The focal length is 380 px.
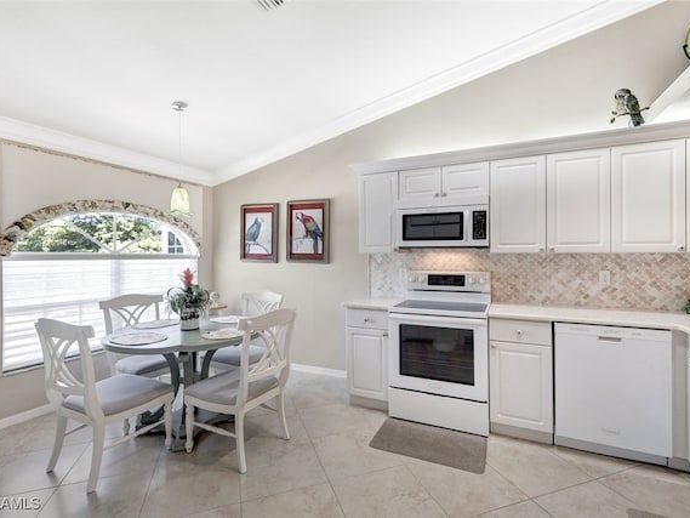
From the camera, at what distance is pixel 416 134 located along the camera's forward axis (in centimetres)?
380

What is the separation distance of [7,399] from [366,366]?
9.49 feet

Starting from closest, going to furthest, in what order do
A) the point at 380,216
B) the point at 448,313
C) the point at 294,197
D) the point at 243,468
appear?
1. the point at 243,468
2. the point at 448,313
3. the point at 380,216
4. the point at 294,197

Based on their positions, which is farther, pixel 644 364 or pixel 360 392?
pixel 360 392

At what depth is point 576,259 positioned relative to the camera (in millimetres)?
3145

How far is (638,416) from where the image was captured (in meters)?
2.50

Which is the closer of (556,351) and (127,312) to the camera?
(556,351)

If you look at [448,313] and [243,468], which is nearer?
[243,468]

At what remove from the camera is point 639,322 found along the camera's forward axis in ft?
8.22

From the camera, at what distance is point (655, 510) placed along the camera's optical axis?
2139 mm

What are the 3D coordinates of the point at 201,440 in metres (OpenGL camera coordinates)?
(-1.06, -1.34, -2.83)

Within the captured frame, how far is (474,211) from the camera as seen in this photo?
318cm

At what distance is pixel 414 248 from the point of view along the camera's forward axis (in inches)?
134

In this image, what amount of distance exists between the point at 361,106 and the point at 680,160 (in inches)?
103

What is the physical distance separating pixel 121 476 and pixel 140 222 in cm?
258

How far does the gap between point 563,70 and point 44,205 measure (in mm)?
4493

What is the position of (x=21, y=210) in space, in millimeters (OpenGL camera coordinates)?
(-2593, 389, -3071)

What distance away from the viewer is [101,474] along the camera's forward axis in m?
2.45

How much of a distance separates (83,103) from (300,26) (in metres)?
1.82

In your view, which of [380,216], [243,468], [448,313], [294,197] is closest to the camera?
[243,468]

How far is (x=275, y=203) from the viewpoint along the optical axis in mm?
4518

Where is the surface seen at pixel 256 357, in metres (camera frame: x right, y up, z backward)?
(-0.72, -0.80, -3.14)

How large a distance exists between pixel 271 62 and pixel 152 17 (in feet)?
2.85
